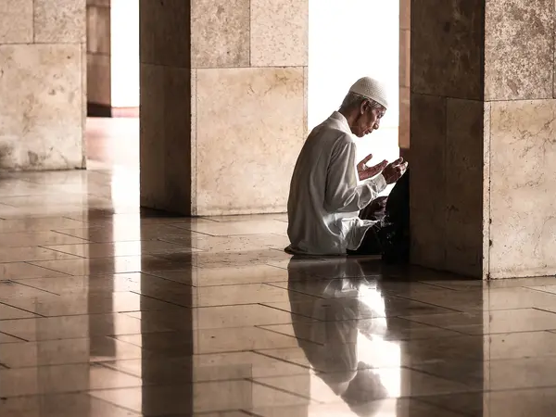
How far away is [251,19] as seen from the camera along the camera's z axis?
11.8 meters

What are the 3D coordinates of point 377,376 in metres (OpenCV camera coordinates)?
(0.45, 0.75, 6.27)

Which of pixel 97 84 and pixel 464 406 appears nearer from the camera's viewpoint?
pixel 464 406

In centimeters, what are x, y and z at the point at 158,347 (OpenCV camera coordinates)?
(-58, 68, 679)

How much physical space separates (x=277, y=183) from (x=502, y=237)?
364cm

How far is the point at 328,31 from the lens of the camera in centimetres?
2198

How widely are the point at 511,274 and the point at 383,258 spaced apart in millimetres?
1012

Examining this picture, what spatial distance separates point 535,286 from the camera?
8.58 meters

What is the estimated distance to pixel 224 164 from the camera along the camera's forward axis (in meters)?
11.9

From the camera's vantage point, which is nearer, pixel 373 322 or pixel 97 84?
pixel 373 322

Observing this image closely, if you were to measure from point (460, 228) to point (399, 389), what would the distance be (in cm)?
303

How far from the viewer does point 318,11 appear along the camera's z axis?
21875 mm

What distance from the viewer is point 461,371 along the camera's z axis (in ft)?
20.9

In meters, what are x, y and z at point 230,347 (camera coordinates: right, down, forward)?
(-0.23, 0.68, 6.83)

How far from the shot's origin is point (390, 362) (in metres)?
6.54

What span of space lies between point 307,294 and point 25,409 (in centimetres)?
290

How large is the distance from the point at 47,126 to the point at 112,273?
6.59 meters

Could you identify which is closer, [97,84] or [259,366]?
[259,366]

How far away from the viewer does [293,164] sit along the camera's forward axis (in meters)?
12.1

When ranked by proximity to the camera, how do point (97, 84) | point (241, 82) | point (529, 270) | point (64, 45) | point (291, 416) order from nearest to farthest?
point (291, 416) < point (529, 270) < point (241, 82) < point (64, 45) < point (97, 84)

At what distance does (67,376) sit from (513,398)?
1960 mm

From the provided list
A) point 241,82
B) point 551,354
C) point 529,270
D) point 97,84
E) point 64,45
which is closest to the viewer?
point 551,354

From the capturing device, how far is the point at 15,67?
15.0 meters
